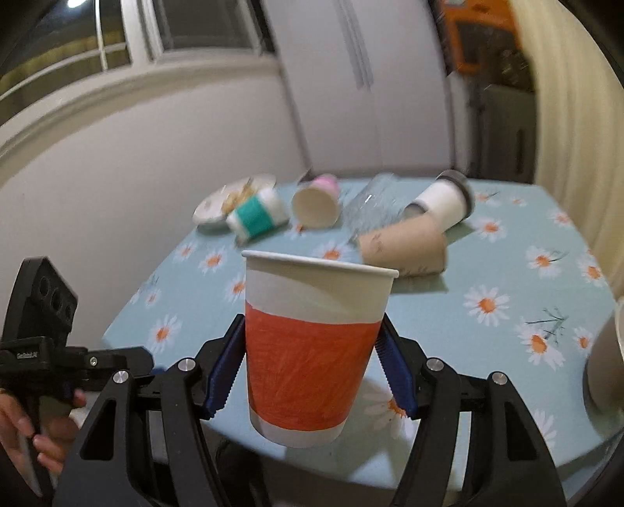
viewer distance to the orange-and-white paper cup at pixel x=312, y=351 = 84mm
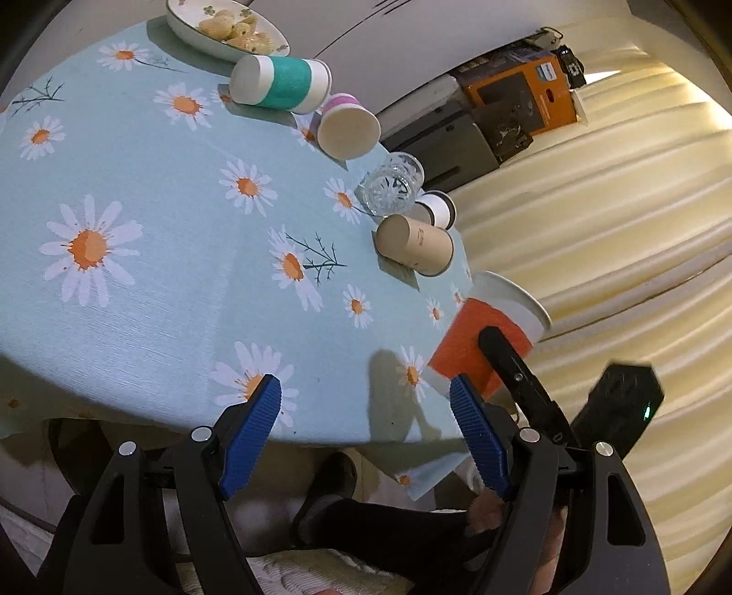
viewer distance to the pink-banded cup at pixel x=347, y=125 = 282mm
